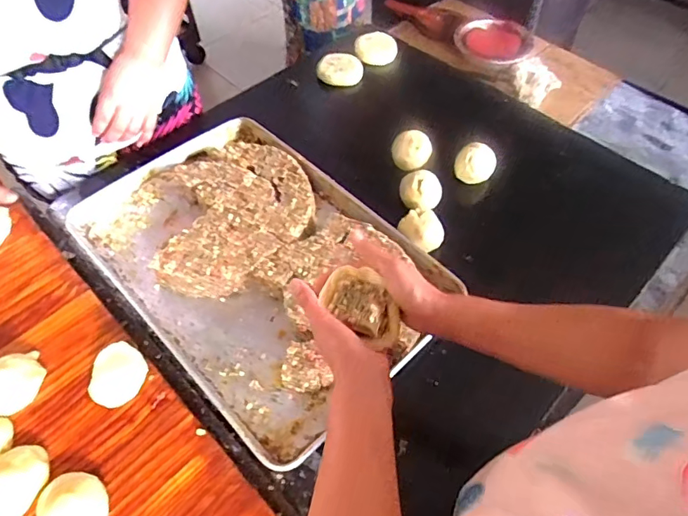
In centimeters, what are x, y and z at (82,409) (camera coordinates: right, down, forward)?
(-36.7, 21.4, 68.2)

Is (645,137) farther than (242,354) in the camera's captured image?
Yes

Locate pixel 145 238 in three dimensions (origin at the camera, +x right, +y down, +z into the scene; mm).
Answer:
(-358, -35, 878)

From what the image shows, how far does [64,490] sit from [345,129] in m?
0.94

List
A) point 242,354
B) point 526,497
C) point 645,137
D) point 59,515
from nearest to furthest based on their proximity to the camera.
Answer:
1. point 526,497
2. point 59,515
3. point 242,354
4. point 645,137

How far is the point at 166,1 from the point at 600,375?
0.80 m

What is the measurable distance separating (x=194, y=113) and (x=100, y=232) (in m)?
0.36

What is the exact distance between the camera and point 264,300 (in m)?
0.82

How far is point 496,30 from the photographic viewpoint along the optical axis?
1.19m

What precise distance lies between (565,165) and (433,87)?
14.04 inches

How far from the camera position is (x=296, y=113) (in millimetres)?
1208

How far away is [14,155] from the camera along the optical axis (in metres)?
0.93

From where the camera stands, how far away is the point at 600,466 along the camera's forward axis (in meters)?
0.31

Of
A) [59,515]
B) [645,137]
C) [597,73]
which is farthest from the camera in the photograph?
[597,73]

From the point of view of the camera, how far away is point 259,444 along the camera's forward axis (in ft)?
2.08

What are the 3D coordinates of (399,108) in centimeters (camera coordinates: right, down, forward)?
(13.5, -36.2, 116.9)

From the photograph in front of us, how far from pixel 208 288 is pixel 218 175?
0.752ft

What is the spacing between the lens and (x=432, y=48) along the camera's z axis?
1.25 metres

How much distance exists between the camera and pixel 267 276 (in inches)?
30.65

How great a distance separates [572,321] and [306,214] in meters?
0.50

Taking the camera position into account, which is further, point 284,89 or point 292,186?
point 284,89

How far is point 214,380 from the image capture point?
720 millimetres

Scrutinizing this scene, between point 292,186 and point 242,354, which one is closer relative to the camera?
point 242,354
